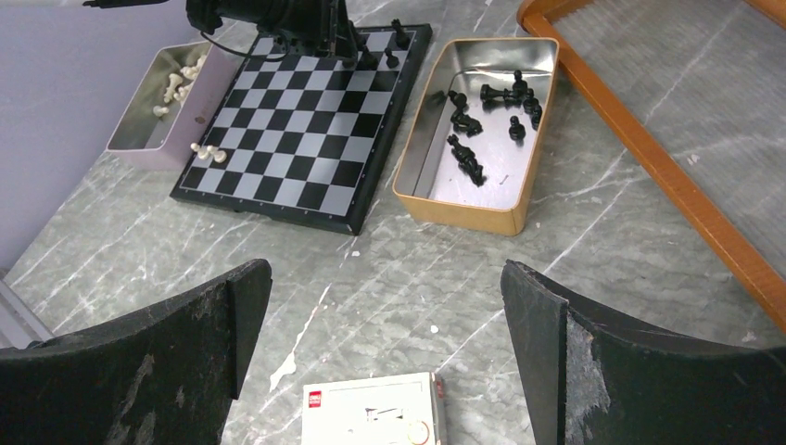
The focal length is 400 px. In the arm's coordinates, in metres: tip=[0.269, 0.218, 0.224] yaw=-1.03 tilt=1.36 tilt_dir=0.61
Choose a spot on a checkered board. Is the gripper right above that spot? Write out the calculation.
Checkered board: at (304, 125)
Spot straight below the gripper: (476, 358)
Error right in the picture ~ -0.181 m
Error up in the picture ~ 0.277 m
Picture right, in the arm's axes = (cos(yaw), sin(yaw)) = (cos(-1.03), sin(-1.03)) = (0.515, -0.857)
Picture up, in the arm's axes = (-sin(yaw), cos(yaw)) = (0.857, 0.515)
Move = error right * picture right + error up * picture up = -0.181 * (0.515, -0.857) + 0.277 * (0.857, 0.515) = (0.144, 0.298) m
Goal = tip + move = (0.269, 0.218) + (0.144, 0.298) = (0.413, 0.516) m
Length of the move = sqrt(0.144**2 + 0.298**2) = 0.331 m
Lined up (within 0.02 m)? 0.331 >= 0.02, so no
